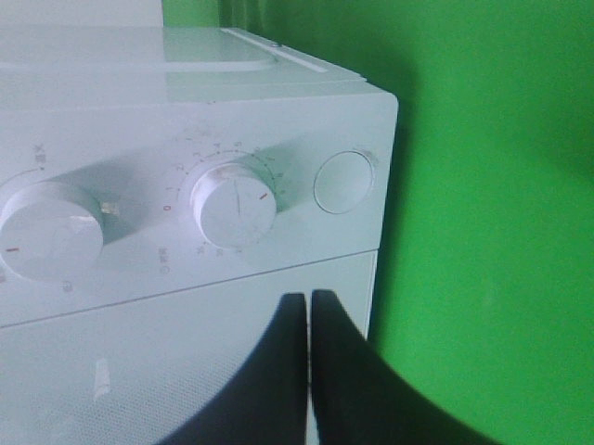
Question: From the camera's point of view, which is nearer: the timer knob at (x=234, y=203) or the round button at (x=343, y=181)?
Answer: timer knob

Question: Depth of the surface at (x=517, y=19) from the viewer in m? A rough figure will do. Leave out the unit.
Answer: 0.18

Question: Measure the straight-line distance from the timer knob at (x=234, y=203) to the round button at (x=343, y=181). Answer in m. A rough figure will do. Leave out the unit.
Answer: 0.07

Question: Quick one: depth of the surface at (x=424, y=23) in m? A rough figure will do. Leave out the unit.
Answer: 0.23

